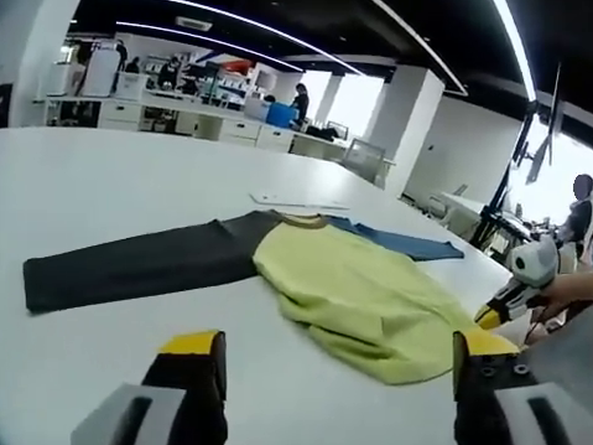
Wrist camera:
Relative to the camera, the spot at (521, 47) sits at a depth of 138.3 centimeters.
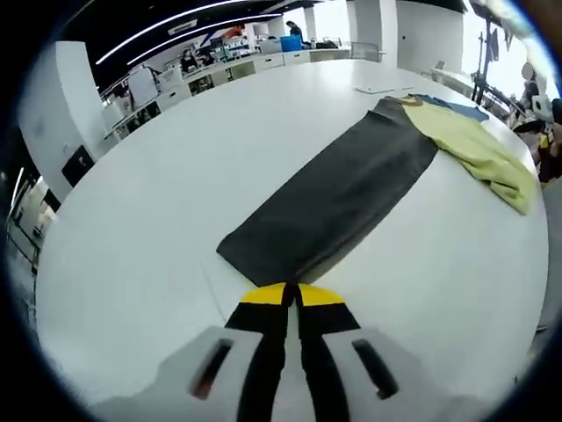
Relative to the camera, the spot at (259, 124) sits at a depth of 30.2 centimeters.
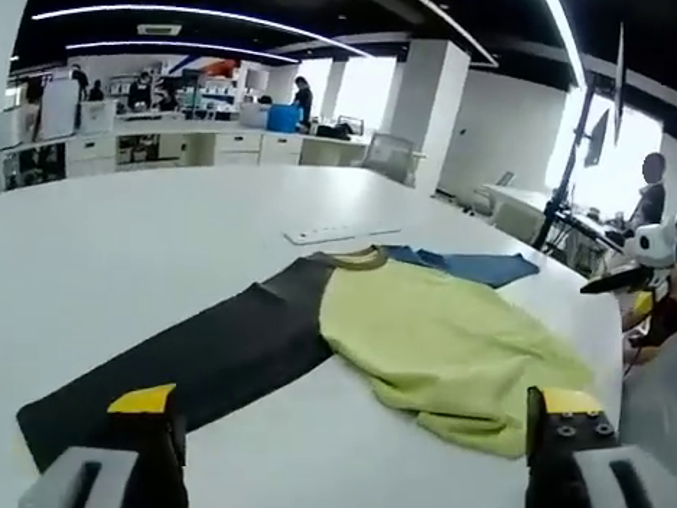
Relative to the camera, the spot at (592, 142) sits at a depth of 130.8 centimeters.
